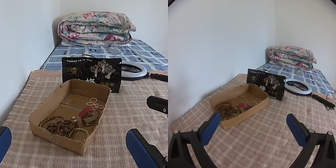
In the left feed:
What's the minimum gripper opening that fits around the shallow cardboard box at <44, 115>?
About 184mm, judging by the image.
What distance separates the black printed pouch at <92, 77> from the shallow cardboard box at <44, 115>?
Close to 244mm.
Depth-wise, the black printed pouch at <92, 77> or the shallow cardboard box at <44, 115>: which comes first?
The nearer one is the shallow cardboard box.
